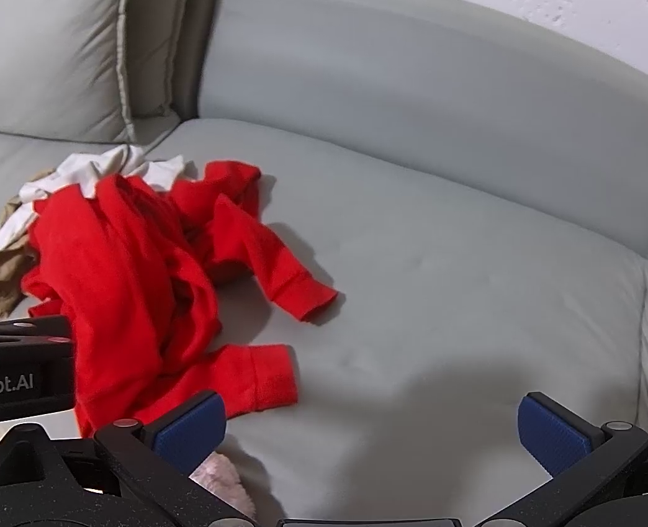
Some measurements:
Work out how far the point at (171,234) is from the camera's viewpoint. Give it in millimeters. Estimated at 499 mm.
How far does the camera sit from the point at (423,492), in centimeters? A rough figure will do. 40 cm from the camera.
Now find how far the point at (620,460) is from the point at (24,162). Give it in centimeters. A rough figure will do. Somewhere around 90 cm.
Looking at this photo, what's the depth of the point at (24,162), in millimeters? Close to 699 mm.
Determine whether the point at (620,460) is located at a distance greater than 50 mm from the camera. yes
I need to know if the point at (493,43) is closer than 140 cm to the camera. yes
